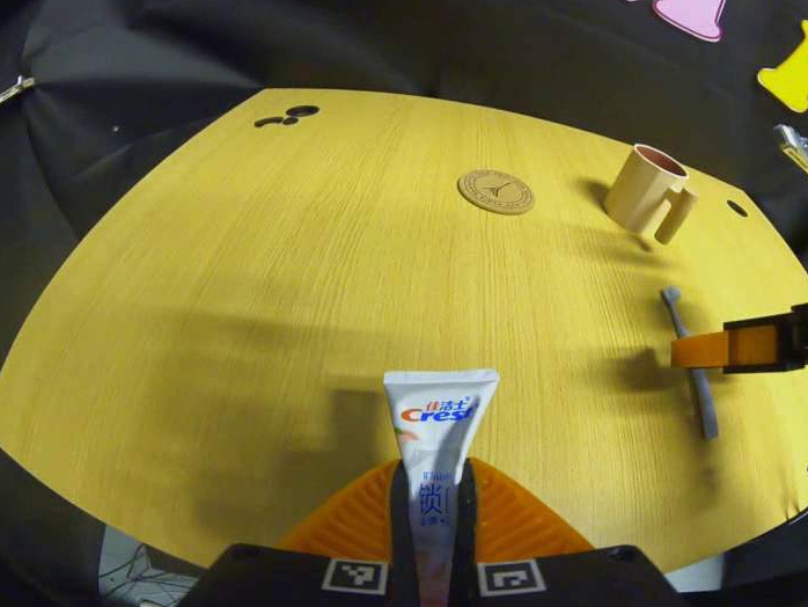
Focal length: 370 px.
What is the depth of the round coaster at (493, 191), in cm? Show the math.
Actual span ≈ 9.2 cm
Opposite edges: (457, 182), (533, 201)
Span in pixels = sqrt((533 - 457)^2 + (201 - 182)^2) = 78 px
Distance = focal length * actual span / span in pixels = 370 * 9.2 / 78 = 43.6 cm
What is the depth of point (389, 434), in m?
0.21
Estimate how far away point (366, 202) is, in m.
0.36
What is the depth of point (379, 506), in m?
0.10
